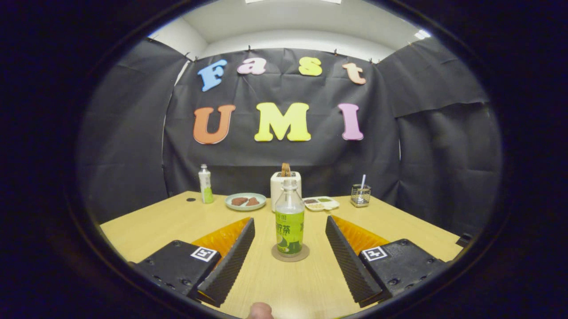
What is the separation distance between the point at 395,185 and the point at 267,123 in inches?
41.86

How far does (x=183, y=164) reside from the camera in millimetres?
774

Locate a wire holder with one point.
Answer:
[360, 195]

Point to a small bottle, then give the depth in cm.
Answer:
(205, 184), 60.0 cm

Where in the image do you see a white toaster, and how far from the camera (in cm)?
(278, 183), 55.9 cm

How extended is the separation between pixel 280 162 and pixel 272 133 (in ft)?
0.686

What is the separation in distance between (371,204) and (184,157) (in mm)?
1153

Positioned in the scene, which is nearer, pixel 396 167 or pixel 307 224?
pixel 307 224

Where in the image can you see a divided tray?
[321,202]

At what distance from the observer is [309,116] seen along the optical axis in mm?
858

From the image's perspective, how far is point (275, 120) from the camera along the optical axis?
85.0 cm

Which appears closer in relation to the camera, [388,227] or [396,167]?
[388,227]

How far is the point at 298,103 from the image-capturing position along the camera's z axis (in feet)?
2.812

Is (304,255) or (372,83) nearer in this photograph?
(304,255)

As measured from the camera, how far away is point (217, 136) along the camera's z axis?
0.819 metres

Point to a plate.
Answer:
[246, 202]

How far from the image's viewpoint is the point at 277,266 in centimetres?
24.1

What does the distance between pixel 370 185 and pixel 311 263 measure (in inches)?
31.62

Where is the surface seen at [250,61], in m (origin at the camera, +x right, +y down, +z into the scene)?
(-0.302, -0.930, 0.825)

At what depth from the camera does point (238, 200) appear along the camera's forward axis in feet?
2.192

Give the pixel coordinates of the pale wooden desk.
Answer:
[146, 230]

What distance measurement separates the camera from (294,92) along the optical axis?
85.7cm

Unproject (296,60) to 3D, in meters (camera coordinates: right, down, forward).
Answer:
(0.063, -0.923, 0.845)
